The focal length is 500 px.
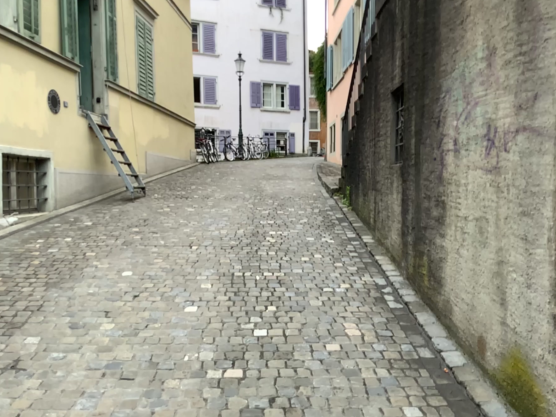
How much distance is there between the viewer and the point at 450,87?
3291 millimetres

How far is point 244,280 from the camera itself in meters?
4.54

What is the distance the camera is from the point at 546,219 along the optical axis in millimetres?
2130

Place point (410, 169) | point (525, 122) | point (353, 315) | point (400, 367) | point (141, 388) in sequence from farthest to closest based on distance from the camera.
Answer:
point (410, 169)
point (353, 315)
point (400, 367)
point (141, 388)
point (525, 122)

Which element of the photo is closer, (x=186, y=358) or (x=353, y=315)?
(x=186, y=358)

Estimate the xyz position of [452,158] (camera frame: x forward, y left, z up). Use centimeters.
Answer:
(325, -115, 33)

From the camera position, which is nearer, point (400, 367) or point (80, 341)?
point (400, 367)

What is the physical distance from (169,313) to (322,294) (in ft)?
4.21

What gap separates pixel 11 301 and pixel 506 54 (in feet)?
12.3

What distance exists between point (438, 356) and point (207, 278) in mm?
2240

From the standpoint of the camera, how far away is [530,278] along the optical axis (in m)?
2.28

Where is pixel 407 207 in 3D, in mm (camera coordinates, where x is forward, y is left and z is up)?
(4339, -1137, 8)

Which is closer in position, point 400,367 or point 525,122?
point 525,122

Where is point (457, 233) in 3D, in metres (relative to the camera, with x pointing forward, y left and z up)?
(3.18, -1.15, -0.16)

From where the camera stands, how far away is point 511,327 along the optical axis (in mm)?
2458

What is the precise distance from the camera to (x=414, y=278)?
4127 millimetres

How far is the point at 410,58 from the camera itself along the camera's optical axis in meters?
4.29

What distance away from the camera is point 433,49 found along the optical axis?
3.63m

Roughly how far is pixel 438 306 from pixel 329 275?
52.6 inches

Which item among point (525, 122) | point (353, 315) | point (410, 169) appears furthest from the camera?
point (410, 169)

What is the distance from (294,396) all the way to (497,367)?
3.55 ft

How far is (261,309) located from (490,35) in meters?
2.45

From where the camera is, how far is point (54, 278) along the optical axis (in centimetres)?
449
